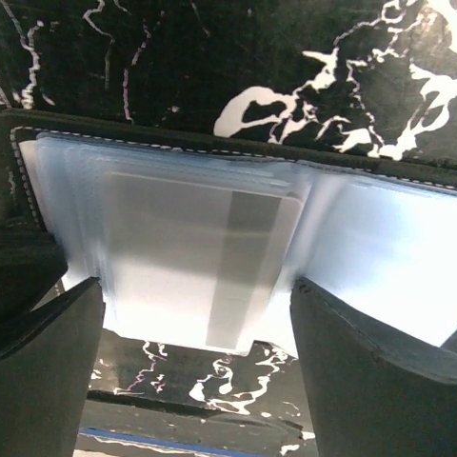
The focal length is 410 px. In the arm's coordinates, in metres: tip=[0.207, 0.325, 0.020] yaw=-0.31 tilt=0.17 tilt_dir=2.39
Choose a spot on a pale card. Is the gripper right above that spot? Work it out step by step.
Pale card: pixel (197, 257)
Where the gripper would land: (196, 285)
Offset right in the picture ~ 0.001 m
Offset up in the picture ~ 0.017 m
Picture right, in the arm's axes = (cos(yaw), sin(yaw)) = (cos(-0.31), sin(-0.31)) = (0.952, -0.305)
Picture up, in the arm's axes = (-sin(yaw), cos(yaw)) = (0.305, 0.952)
Move = offset right * picture right + offset up * picture up = 0.001 * (0.952, -0.305) + 0.017 * (0.305, 0.952) = (0.006, 0.016) m
Target = tip + move = (0.207, 0.325) + (0.006, 0.016) = (0.213, 0.341) m
Distance to move = sqrt(0.006**2 + 0.016**2) = 0.017 m
Lined up (within 0.02 m)? 0.017 < 0.02, so yes
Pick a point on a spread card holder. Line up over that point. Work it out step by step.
Spread card holder: pixel (426, 238)
Where the gripper would land: (196, 285)
Offset right in the picture ~ 0.068 m
Offset up in the picture ~ 0.032 m
Picture right, in the arm's axes = (cos(yaw), sin(yaw)) = (cos(-0.31), sin(-0.31)) = (0.952, -0.305)
Picture up, in the arm's axes = (-sin(yaw), cos(yaw)) = (0.305, 0.952)
Move = offset right * picture right + offset up * picture up = 0.068 * (0.952, -0.305) + 0.032 * (0.305, 0.952) = (0.074, 0.010) m
Target = tip + move = (0.207, 0.325) + (0.074, 0.010) = (0.281, 0.335) m
Distance to move = sqrt(0.074**2 + 0.010**2) = 0.075 m
Already lined up (within 0.02 m)? 0.075 >= 0.02, so no
